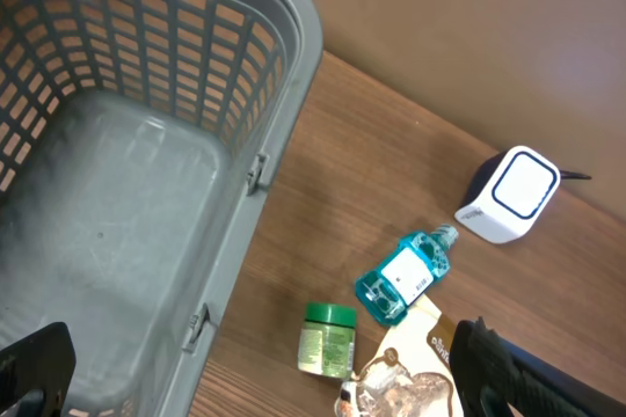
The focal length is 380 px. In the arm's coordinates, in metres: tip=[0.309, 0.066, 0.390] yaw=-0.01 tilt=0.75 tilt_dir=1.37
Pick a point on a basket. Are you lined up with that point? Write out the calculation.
Basket: at (79, 220)
Spot straight below the gripper: (206, 320)
Offset right in the image ≈ -0.167 m
Offset up in the image ≈ 0.119 m
Image right, in the arm's axes = (cos(yaw), sin(yaw)) = (cos(-0.01), sin(-0.01)) = (1.000, -0.010)
Image up, in the arm's axes = (-sin(yaw), cos(yaw)) = (0.010, 1.000)
Move = offset right · image right + offset up · image up = -0.167 · (1.000, -0.010) + 0.119 · (0.010, 1.000) = (-0.166, 0.121) m
New position = tip + move = (0.309, 0.066) + (-0.166, 0.121) = (0.143, 0.187) m
Length of the move = √((-0.166)² + 0.121²) = 0.205 m
Lined up (within 0.02 m)? 0.205 ≥ 0.02, so no
